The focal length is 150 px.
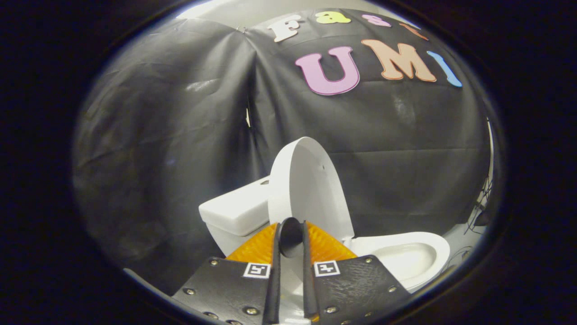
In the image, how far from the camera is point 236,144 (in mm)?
564

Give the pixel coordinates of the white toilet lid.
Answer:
(310,181)

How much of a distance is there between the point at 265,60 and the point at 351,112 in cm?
59.6

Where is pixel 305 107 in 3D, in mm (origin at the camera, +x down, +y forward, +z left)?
(-317, 619, -62)

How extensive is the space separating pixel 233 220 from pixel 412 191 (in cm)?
65.6

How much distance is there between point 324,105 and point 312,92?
0.100 m

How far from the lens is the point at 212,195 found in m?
0.480

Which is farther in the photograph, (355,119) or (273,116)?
(273,116)

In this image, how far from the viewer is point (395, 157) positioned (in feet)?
1.595

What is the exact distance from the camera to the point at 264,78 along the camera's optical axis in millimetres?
632

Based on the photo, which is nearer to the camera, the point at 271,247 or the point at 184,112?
the point at 271,247

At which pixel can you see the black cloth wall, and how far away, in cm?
(171, 135), 39.7 cm

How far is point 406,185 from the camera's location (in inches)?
18.80

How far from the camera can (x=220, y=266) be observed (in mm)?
58

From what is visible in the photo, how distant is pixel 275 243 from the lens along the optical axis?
3.82 inches

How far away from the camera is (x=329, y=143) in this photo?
1.993ft

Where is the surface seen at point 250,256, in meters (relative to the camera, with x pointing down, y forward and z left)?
(0.067, 0.079, 0.027)

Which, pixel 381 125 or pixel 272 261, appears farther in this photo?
pixel 381 125

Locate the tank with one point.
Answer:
(238, 207)

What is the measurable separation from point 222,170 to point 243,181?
109 millimetres
